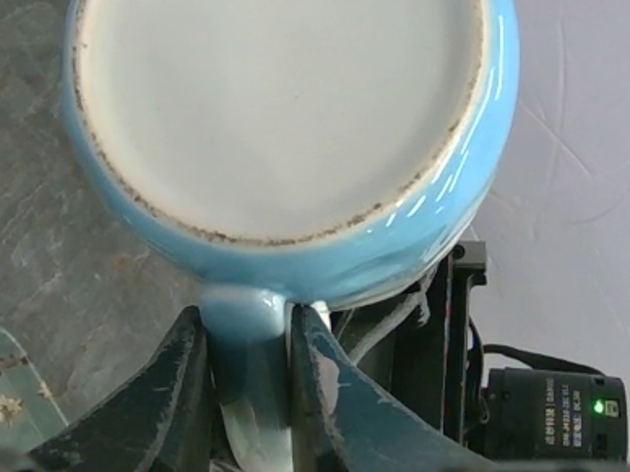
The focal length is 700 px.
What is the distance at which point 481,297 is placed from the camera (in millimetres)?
727

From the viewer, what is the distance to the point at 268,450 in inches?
5.57

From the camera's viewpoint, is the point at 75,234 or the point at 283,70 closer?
the point at 283,70

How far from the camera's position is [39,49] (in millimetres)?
493

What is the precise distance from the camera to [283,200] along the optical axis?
112 mm

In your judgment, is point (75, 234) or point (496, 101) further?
point (75, 234)

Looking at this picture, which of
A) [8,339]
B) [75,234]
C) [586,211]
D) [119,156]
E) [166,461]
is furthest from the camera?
[586,211]

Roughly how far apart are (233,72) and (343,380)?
5.3 cm

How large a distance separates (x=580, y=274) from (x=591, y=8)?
0.784 ft

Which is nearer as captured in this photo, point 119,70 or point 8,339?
point 119,70

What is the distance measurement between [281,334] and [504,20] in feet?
0.21

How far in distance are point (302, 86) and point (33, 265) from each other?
37.7 centimetres

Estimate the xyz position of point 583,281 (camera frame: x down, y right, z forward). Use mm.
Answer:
(43, 249, 674)

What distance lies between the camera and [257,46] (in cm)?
11.6

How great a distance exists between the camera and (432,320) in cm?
23.3

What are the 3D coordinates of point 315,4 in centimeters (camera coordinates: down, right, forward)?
(-3.9, 0.0, 11.7)

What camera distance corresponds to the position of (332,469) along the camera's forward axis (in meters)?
0.07

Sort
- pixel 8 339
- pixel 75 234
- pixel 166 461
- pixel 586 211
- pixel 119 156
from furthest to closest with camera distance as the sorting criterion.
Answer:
1. pixel 586 211
2. pixel 75 234
3. pixel 8 339
4. pixel 119 156
5. pixel 166 461

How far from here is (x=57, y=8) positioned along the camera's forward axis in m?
0.52

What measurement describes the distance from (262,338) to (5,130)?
394 millimetres

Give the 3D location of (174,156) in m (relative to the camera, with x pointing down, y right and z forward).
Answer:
(-0.013, -0.023, 0.113)

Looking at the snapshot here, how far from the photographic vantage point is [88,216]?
490 mm

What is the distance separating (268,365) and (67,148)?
16.15 inches
